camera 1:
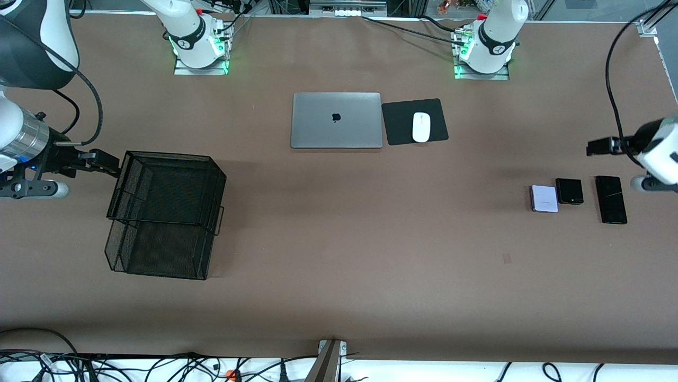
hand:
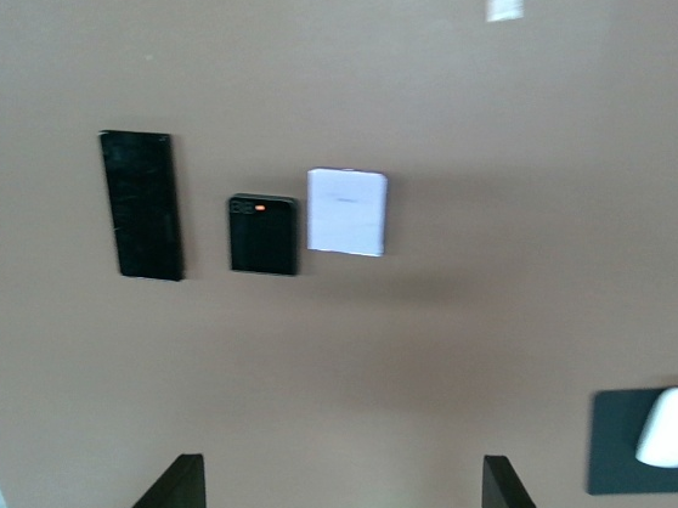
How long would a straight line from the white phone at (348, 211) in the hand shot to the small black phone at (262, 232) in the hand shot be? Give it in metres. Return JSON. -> {"estimate_m": 0.093}
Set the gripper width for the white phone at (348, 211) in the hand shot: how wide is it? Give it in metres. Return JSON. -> {"estimate_m": 0.080}
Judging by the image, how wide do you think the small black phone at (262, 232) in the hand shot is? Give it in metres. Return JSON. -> {"estimate_m": 0.073}
